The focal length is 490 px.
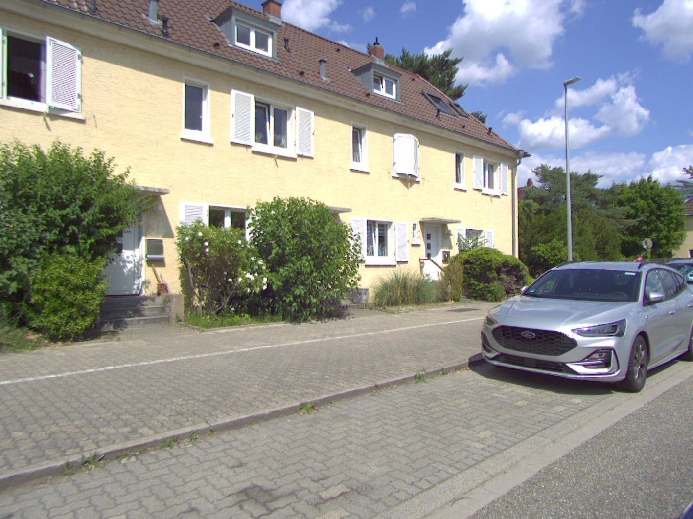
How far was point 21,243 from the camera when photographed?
716 cm

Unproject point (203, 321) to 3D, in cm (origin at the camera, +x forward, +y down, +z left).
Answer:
(959, 119, 286)

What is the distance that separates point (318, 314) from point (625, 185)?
4679cm

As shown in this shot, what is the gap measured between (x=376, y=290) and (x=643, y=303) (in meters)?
9.46

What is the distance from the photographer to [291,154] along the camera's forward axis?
536 inches

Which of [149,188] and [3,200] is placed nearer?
[3,200]

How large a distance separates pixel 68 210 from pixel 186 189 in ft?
12.2

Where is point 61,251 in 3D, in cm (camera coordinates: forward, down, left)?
(778, -12, 469)

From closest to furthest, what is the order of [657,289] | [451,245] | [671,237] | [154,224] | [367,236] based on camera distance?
[657,289]
[154,224]
[367,236]
[451,245]
[671,237]

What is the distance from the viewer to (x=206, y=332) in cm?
915

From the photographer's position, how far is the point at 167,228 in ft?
36.7

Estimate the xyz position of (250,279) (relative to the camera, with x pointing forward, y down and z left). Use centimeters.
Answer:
(991, 40, 197)

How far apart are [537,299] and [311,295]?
5.43 meters

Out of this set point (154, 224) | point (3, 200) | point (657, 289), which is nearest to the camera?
point (657, 289)

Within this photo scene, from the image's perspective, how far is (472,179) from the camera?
1990cm

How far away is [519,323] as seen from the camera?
5.87 m

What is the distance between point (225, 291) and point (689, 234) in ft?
176

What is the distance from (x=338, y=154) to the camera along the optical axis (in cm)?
1486

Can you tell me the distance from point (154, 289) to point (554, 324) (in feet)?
28.2

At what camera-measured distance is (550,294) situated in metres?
6.85

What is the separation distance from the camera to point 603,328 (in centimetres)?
551

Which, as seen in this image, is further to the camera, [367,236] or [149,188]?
[367,236]

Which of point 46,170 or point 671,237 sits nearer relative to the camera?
point 46,170
